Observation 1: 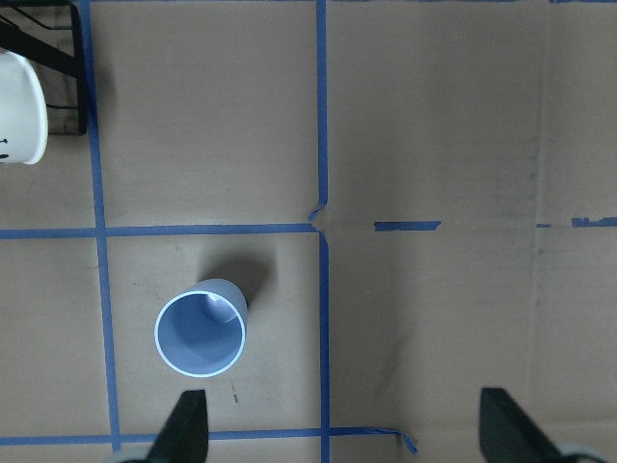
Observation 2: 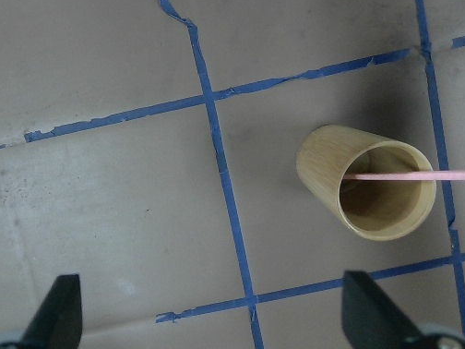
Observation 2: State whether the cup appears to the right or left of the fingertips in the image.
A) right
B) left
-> A)
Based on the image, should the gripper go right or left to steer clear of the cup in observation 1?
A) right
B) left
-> A)
